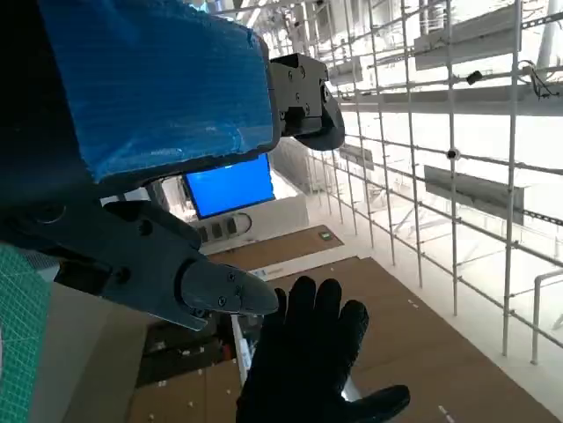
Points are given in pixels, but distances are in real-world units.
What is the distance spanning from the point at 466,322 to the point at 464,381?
2.285 feet

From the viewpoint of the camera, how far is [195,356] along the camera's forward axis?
2.705m

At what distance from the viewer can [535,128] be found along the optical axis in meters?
2.097

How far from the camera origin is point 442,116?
9.169 feet

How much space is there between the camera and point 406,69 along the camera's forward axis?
2996mm

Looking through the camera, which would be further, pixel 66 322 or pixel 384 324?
pixel 384 324

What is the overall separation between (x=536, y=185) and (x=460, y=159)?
2.039ft

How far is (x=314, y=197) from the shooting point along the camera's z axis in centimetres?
525.5

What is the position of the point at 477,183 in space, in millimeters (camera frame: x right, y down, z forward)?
(1499, -228, 2611)

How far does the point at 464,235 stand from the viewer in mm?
2896

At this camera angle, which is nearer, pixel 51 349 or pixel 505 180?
pixel 51 349

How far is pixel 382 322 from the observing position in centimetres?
267.1

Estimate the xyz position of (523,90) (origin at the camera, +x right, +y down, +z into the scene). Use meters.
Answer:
(1.458, -0.738, 2.046)

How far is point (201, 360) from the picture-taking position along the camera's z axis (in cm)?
265.4

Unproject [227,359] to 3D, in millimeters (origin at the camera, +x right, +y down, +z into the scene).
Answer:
(-404, 1107, 2621)

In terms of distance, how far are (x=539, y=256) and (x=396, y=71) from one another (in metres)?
1.961

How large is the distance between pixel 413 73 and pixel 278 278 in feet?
7.731

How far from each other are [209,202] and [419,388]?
1694 millimetres

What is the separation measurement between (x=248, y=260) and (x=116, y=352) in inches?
79.39

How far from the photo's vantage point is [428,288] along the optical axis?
3090mm
